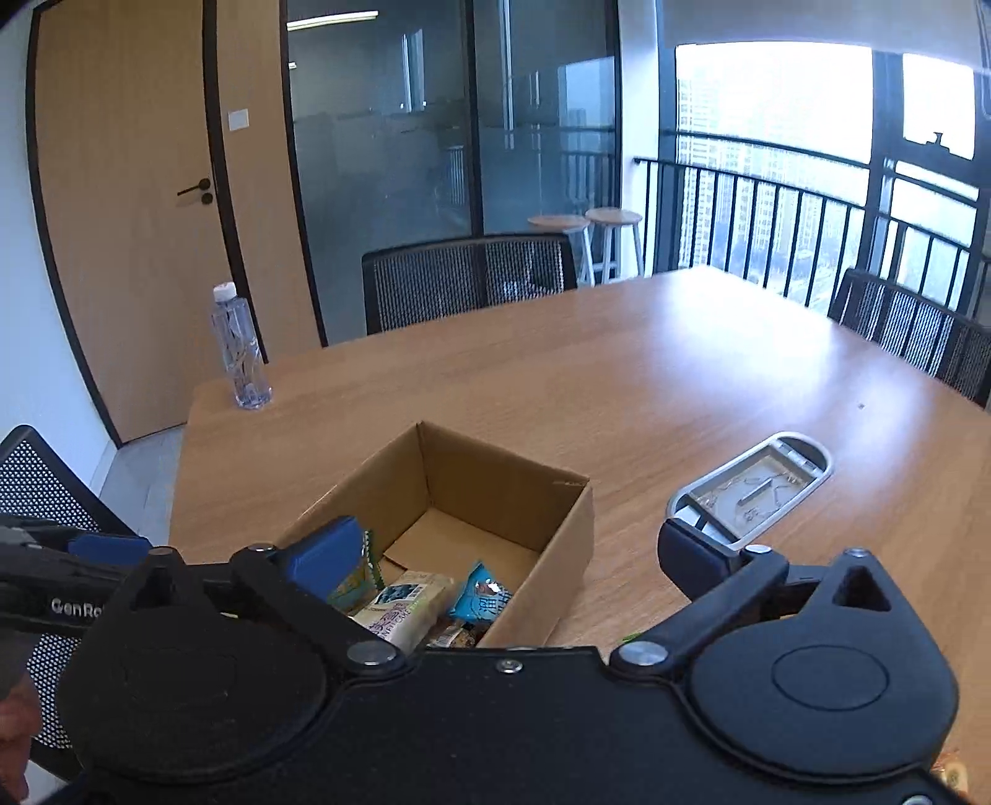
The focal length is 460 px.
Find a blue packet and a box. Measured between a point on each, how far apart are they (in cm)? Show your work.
Blue packet: at (483, 599), depth ~ 29.4 cm
Box: at (445, 501), depth ~ 40.9 cm
Offset in the image plane ~ 6.0 cm
Depth offset = 40.9 - 29.4 = 11.5 cm
Distance = sqrt(offset in the image plane**2 + depth offset**2) = sqrt(6.0**2 + 11.5**2) = 13.0 cm
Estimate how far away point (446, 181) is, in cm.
195.6
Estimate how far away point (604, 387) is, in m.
0.615
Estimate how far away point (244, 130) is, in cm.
141.6
